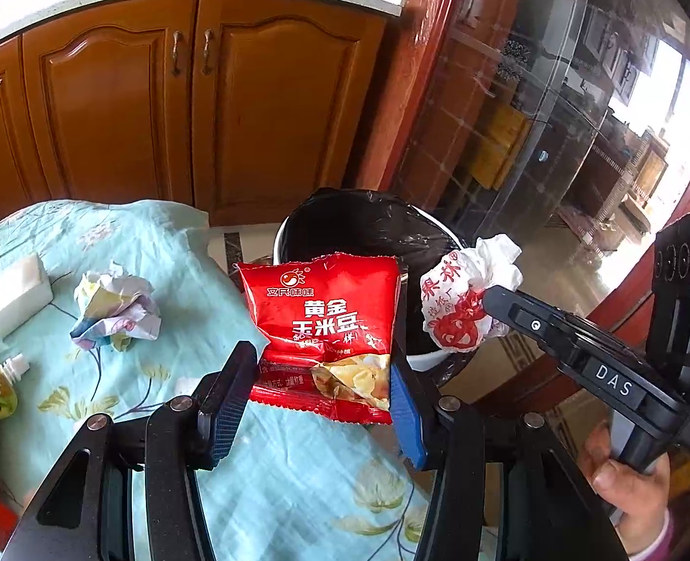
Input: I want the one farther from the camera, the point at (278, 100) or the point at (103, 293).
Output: The point at (278, 100).
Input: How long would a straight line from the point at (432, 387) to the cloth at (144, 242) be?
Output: About 279 mm.
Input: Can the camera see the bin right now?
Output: Yep.
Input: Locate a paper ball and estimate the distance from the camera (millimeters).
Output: (114, 306), 160 mm
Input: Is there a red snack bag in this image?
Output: Yep.
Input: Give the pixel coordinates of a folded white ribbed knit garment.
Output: Can't see any folded white ribbed knit garment.
